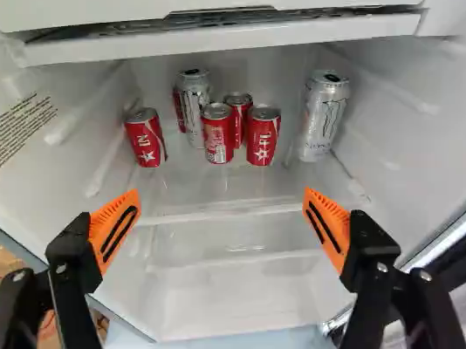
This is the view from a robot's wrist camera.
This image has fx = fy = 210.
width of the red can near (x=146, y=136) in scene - 0.056 m
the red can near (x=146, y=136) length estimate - 0.108 m
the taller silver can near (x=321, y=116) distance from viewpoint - 0.325 m
